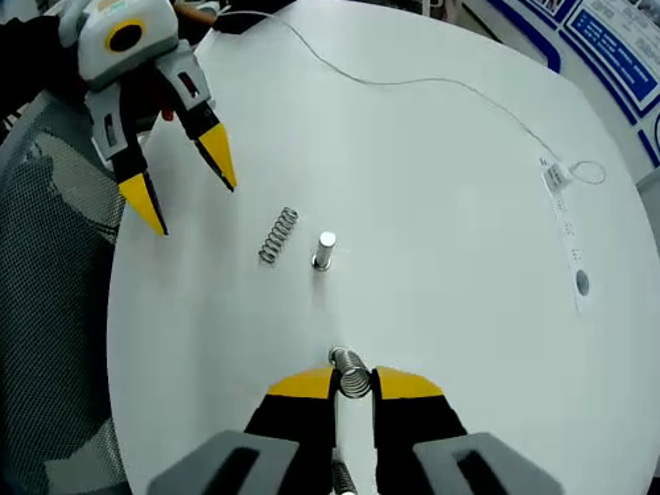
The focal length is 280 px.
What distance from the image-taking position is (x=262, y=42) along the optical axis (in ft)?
1.198

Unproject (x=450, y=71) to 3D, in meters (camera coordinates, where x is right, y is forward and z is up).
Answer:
(0.213, 0.400, 0.321)

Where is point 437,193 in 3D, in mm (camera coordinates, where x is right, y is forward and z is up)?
(121, 294, 61)

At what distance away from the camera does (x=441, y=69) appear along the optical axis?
39.7cm

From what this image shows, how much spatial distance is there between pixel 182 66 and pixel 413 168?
259 millimetres

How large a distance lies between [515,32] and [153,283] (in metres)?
3.529

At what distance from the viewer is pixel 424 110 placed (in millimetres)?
343

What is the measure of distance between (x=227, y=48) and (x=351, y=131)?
28.0 centimetres

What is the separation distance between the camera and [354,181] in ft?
0.934

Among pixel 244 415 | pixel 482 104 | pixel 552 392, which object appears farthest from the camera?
pixel 482 104

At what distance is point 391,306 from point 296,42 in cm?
42.9

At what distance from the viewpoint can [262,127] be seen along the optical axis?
297 mm

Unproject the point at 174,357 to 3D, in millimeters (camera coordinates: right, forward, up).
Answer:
(-138, 205, -96)

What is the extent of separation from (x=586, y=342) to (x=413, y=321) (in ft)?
0.956

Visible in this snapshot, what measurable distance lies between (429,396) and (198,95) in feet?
0.715

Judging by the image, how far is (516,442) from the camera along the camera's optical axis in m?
0.201

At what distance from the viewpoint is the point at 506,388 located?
0.224m

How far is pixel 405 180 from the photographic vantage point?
0.294 m

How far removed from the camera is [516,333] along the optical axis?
0.247m

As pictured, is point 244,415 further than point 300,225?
No

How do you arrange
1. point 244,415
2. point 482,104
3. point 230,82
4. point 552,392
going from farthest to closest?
1. point 482,104
2. point 230,82
3. point 552,392
4. point 244,415

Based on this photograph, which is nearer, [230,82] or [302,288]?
[302,288]

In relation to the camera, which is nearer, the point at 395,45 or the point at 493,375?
the point at 493,375
